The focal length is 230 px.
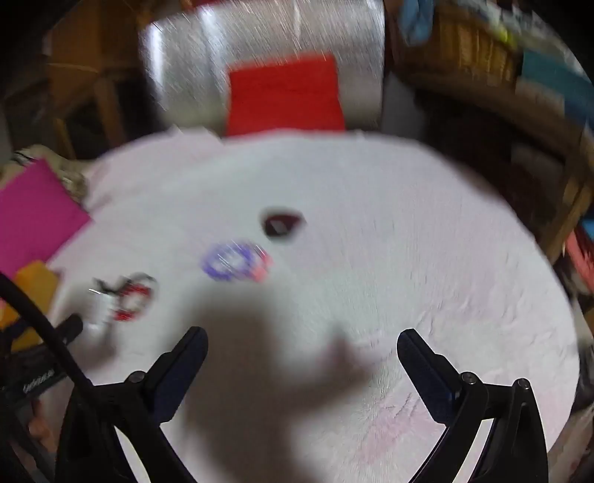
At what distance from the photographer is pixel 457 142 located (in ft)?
2.211

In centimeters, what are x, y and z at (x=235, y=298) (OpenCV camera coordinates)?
(-6.4, 3.6, 21.3)

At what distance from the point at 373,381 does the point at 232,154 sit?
535 mm

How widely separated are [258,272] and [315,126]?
612 millimetres

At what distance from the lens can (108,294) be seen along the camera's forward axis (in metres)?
0.225

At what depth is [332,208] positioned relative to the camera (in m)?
0.303

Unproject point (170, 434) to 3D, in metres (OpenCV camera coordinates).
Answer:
(-0.106, 0.142, 0.123)

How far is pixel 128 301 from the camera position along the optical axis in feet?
0.714

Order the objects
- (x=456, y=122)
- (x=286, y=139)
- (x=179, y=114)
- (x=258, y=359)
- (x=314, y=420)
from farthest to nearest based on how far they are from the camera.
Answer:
(x=179, y=114), (x=456, y=122), (x=286, y=139), (x=258, y=359), (x=314, y=420)

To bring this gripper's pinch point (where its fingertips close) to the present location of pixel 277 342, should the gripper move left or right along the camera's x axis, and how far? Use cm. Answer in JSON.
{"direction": "left", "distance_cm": 2.0}

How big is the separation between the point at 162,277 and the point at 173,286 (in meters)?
0.026

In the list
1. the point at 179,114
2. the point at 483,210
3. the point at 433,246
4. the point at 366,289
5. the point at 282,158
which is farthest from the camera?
the point at 179,114

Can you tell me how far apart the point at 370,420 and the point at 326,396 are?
0.133 ft

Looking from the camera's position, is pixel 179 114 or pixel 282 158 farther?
pixel 179 114

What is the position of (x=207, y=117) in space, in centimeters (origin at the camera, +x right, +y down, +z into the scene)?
(-40.7, -62.6, 79.4)

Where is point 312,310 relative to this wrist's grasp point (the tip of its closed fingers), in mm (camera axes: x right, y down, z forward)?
(9, 7, 70)

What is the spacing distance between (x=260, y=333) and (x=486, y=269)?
0.287 meters

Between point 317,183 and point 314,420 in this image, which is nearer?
point 314,420

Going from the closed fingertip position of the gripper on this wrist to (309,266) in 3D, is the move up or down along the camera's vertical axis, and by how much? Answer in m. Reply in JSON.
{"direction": "up", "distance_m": 0.031}

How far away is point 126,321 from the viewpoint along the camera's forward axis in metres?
0.198

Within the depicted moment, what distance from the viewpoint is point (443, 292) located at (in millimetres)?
207

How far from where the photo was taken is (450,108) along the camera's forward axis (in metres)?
0.635

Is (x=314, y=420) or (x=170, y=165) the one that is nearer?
(x=314, y=420)

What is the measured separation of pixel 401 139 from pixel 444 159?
0.532 meters

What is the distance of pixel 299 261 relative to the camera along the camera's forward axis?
0.789ft

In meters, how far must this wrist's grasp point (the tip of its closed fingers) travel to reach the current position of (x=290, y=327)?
0.063

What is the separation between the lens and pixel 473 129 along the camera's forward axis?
570 mm
